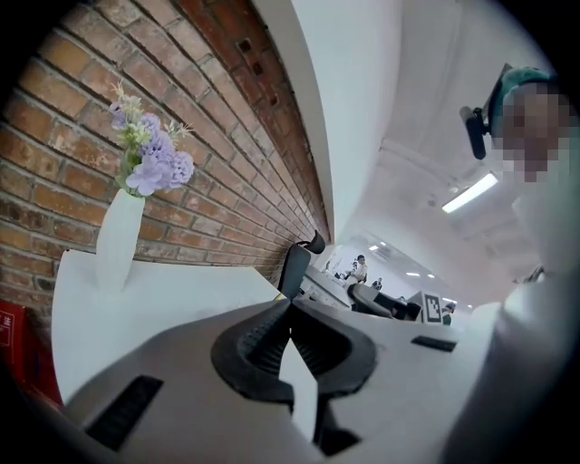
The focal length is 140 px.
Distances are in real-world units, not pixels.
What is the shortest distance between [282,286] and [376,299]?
33.42 inches

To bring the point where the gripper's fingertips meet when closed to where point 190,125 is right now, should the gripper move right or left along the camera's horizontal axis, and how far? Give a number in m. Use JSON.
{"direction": "left", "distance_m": 0.244}

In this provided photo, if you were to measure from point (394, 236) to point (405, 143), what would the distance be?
6.635ft

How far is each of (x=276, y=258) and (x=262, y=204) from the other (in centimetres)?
59.3

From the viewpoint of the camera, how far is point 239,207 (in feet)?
1.682

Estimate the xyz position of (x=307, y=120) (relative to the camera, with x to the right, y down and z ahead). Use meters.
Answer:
(0.069, -0.424, 0.437)

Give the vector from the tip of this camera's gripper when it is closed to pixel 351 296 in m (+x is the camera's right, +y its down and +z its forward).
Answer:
(0.102, 0.063, 0.110)

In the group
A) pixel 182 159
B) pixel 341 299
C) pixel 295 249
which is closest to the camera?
pixel 182 159

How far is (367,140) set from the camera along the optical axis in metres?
0.922

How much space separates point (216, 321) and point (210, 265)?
563 millimetres

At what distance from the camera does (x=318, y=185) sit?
0.984 meters

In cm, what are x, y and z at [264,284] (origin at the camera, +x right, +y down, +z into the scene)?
(-13.8, 28.3, 70.6)

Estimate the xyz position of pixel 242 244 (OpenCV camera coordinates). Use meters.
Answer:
(-0.230, 0.060, 0.646)

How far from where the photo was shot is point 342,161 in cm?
71.6

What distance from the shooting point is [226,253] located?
1.914 ft

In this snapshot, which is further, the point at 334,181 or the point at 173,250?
the point at 334,181

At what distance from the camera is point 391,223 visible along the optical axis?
279.2 centimetres

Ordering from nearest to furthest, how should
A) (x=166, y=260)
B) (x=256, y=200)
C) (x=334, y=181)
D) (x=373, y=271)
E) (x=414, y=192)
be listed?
1. (x=166, y=260)
2. (x=256, y=200)
3. (x=334, y=181)
4. (x=414, y=192)
5. (x=373, y=271)

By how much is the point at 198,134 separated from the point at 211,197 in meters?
0.188

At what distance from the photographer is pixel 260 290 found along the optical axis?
0.625 meters

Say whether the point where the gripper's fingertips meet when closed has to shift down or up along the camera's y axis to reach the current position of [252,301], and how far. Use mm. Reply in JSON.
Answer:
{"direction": "down", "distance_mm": 226}

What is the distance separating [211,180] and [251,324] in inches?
16.54

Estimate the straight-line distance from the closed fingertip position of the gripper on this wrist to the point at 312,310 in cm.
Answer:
2.3

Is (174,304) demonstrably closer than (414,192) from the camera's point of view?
Yes

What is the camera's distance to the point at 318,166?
27.47 inches

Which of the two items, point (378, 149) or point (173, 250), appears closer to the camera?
point (173, 250)

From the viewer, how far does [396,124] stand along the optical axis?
1361 mm
